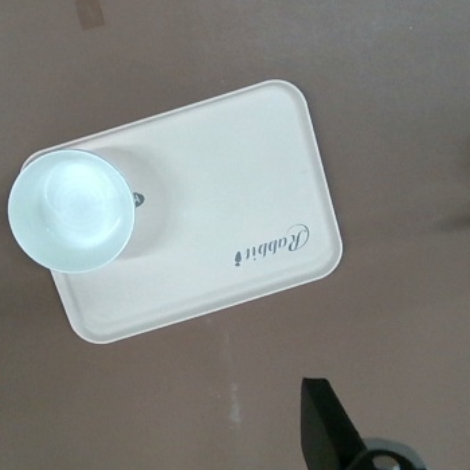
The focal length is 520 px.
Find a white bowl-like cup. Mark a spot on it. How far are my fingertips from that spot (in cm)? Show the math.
Where the fingertips would meet: at (150, 390), depth ≈ 16.4 cm
White bowl-like cup: at (69, 200), depth ≈ 52.8 cm
Ahead = object depth - fingertip depth = 52.8 - 16.4 = 36.4 cm
Right of the fingertips ≈ -10.5 cm
Down from the fingertips ≈ -5.5 cm
Straight-line distance = sqrt(ahead^2 + right^2 + down^2) = sqrt(36.4^2 + (-10.5)^2 + (-5.5)^2) = 38.3 cm
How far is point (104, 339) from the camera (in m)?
0.575
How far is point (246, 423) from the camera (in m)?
0.602
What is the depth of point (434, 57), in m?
0.537
